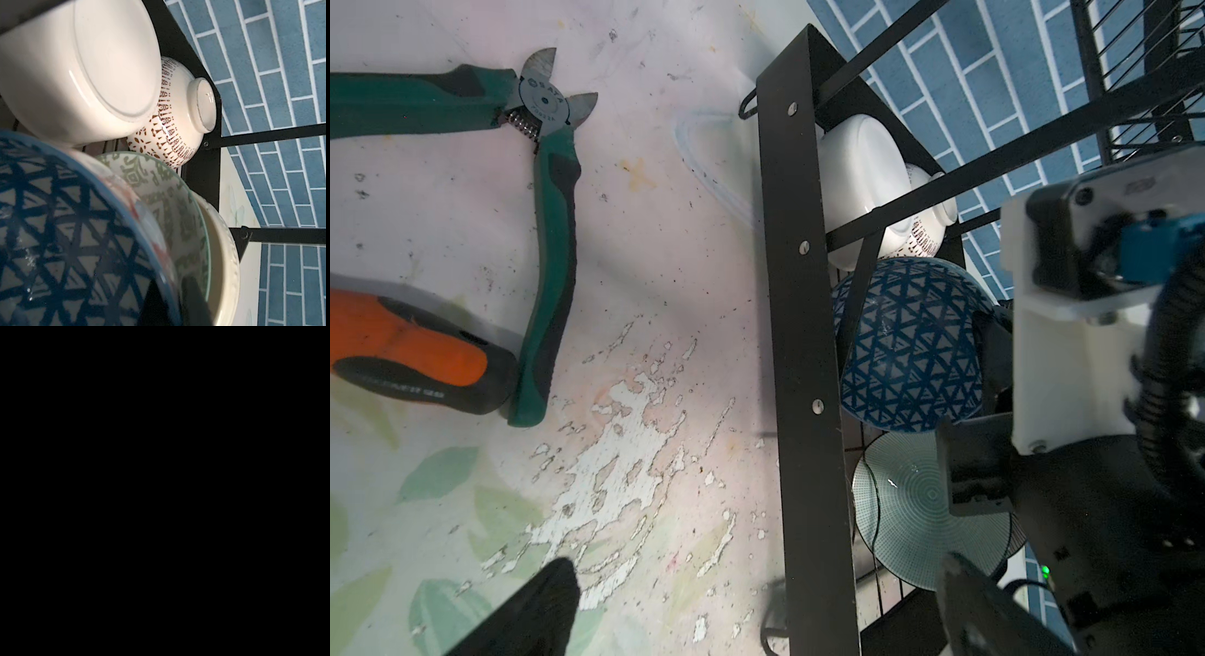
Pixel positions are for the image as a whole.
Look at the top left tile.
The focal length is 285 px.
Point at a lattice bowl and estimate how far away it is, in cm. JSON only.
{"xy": [3, 249], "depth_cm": 13.2}
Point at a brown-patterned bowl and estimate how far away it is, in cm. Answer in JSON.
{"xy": [179, 123], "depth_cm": 24.1}
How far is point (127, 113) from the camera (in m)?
0.173
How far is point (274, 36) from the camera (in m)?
0.437
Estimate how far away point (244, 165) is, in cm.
65.6
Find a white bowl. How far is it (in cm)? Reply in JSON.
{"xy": [73, 70], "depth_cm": 13.8}
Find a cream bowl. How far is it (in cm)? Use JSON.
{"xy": [222, 259], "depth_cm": 17.1}
